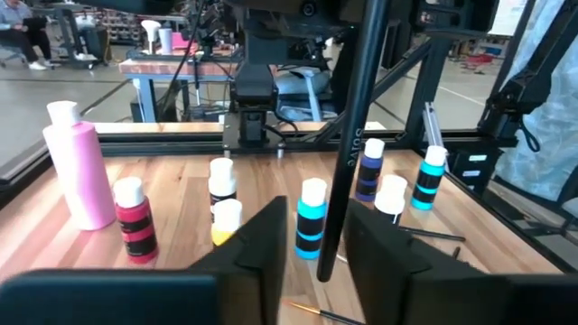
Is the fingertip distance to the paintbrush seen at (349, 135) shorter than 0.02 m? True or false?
False.
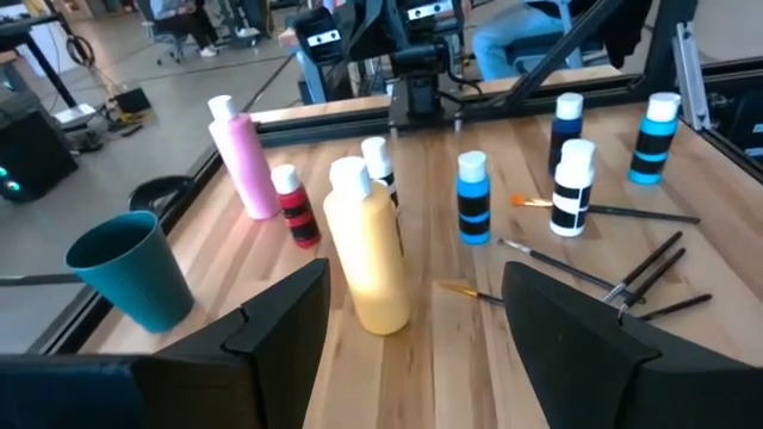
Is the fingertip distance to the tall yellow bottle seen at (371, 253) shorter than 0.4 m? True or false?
True.
